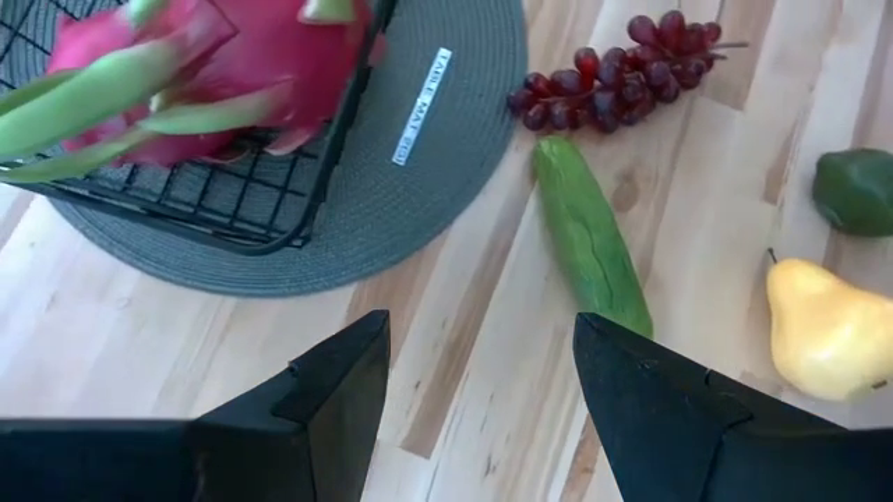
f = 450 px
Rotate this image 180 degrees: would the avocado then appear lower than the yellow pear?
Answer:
yes
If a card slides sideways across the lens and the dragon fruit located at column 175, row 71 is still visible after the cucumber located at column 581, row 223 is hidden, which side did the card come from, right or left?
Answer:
right
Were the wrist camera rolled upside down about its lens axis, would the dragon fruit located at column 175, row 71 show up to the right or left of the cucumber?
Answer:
right
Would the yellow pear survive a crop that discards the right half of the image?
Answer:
no
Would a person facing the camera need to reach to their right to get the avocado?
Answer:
no
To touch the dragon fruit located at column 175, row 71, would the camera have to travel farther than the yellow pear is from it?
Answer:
no
